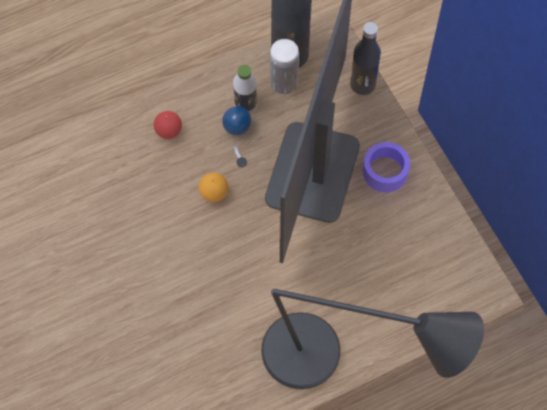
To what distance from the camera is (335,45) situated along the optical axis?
2.406 metres

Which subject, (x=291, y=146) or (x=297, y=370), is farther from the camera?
(x=291, y=146)

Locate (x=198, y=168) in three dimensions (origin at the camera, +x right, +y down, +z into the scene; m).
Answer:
(-0.166, -0.081, 2.680)

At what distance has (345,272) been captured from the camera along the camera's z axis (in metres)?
2.577

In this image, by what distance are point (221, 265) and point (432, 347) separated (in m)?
0.616

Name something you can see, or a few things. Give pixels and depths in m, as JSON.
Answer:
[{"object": "bottle", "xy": [245, 89], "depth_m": 2.637}]

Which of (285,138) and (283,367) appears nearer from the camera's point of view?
(283,367)

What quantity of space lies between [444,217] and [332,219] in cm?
24.5

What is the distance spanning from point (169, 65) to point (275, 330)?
4.605ft

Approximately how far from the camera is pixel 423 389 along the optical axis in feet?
10.705

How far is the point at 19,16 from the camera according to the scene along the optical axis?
3758 millimetres

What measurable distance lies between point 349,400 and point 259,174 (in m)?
0.858

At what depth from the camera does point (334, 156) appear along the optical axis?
268.2 centimetres

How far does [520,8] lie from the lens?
270.6 centimetres

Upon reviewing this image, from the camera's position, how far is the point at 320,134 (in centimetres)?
244.9

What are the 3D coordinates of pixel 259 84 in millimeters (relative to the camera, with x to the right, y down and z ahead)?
(-32, -277, 2771)

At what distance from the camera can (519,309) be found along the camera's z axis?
2554 mm

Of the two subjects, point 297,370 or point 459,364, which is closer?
point 459,364
